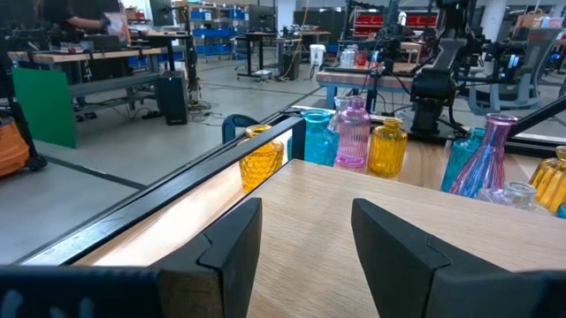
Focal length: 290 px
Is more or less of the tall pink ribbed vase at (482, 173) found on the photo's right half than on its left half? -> more
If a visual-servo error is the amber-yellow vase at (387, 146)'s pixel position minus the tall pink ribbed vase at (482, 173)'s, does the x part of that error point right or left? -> left
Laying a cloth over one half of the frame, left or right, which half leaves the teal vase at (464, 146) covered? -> right
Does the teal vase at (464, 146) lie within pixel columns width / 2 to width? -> yes
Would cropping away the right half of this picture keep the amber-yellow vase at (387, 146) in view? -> no
